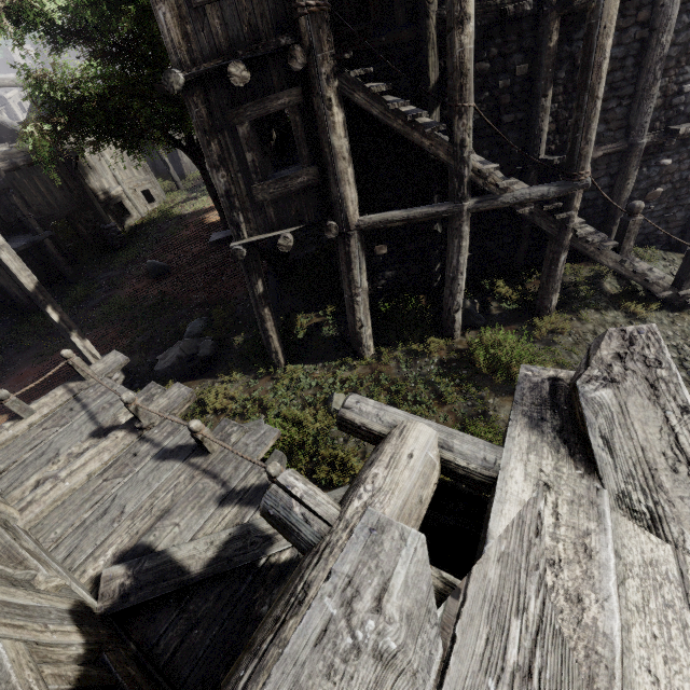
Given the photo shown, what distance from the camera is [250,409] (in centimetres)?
830

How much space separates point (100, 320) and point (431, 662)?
51.2 feet

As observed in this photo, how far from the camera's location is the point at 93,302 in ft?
48.6

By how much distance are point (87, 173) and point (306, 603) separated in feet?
82.5

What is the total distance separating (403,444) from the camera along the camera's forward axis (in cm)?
203

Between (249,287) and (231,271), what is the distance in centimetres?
717

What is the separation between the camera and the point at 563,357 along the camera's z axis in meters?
7.68

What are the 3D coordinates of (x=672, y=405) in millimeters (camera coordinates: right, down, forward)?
(1721, 320, 1814)

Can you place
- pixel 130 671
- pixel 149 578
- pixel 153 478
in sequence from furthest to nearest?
pixel 153 478 > pixel 149 578 > pixel 130 671

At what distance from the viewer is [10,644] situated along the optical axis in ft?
7.27

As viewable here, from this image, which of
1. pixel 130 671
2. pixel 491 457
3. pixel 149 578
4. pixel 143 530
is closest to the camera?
pixel 491 457

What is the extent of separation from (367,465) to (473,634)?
36.2 inches

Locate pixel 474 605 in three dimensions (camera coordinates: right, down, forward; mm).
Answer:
(503, 1009, 1337)

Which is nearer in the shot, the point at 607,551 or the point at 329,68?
the point at 607,551

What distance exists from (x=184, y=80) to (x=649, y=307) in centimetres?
1127

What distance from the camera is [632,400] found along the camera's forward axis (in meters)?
1.89

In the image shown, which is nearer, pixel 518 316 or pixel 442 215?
pixel 442 215

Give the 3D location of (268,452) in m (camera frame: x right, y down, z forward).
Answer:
(-1.58, 2.23, 7.16)

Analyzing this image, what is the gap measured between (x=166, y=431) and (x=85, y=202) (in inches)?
777

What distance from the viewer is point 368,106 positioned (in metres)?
5.96

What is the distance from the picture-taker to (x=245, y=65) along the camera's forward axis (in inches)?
213

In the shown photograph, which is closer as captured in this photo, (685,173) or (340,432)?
(340,432)

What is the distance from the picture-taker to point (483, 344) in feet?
28.3
